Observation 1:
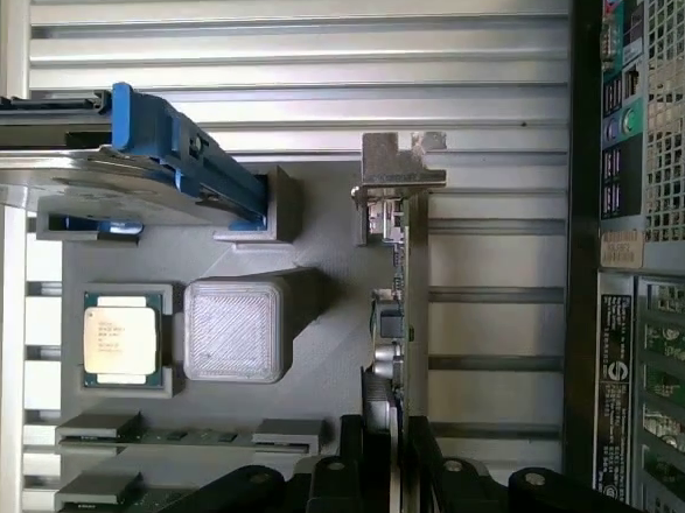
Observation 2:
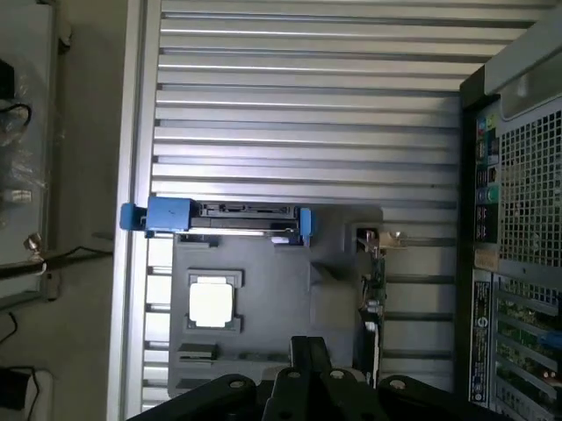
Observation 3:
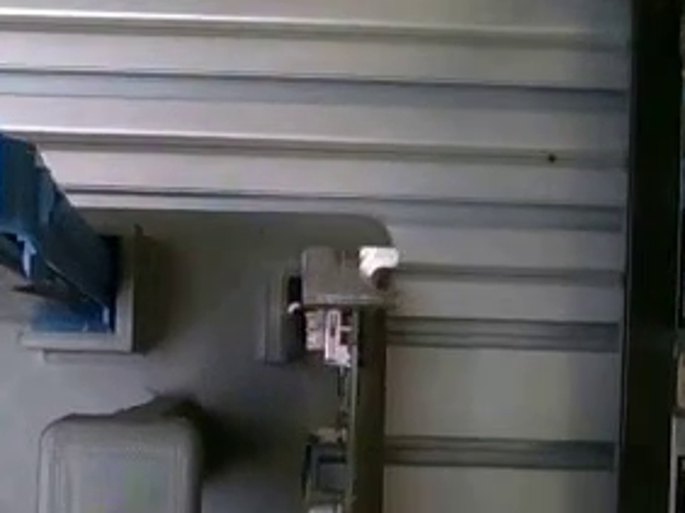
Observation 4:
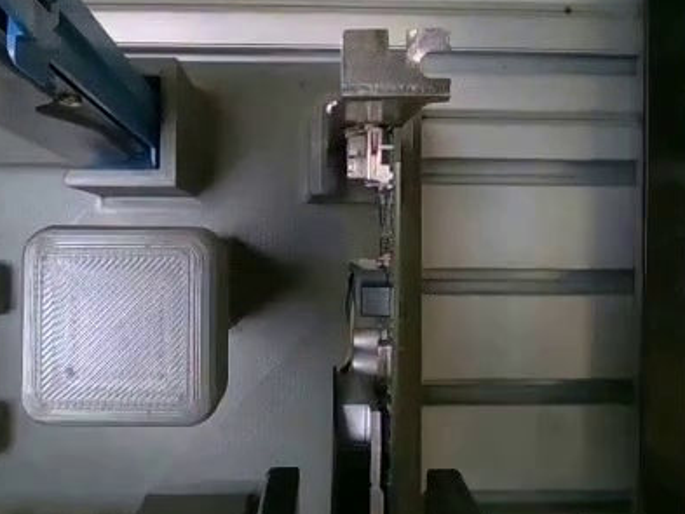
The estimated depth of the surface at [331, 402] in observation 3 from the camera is 310mm.
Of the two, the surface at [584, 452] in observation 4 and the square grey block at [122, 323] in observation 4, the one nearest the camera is the square grey block at [122, 323] in observation 4.
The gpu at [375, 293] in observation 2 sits 291mm from the camera.
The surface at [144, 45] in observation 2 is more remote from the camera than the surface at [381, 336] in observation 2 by 102mm.
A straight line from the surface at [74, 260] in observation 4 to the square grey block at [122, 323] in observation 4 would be 11mm long.
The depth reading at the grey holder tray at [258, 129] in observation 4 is 238mm.
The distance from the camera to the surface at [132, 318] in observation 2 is 369mm.
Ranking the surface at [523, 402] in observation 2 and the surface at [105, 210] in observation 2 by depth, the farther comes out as the surface at [105, 210] in observation 2.
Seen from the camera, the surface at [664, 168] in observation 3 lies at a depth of 317mm.
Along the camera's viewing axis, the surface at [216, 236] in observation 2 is 355mm out.
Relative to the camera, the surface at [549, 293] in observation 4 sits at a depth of 251mm.
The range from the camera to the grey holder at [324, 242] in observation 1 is 266mm.
